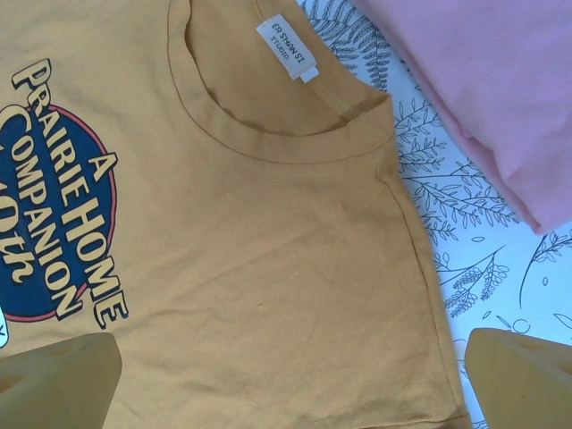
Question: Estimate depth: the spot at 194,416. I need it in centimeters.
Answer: ~20.5 cm

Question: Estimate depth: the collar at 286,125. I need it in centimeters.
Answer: ~20.4 cm

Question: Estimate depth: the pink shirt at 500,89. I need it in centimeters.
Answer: ~14.6 cm

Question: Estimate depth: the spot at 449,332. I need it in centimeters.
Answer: ~17.0 cm

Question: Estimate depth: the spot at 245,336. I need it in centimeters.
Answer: ~20.0 cm

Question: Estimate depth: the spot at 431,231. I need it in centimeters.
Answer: ~17.8 cm

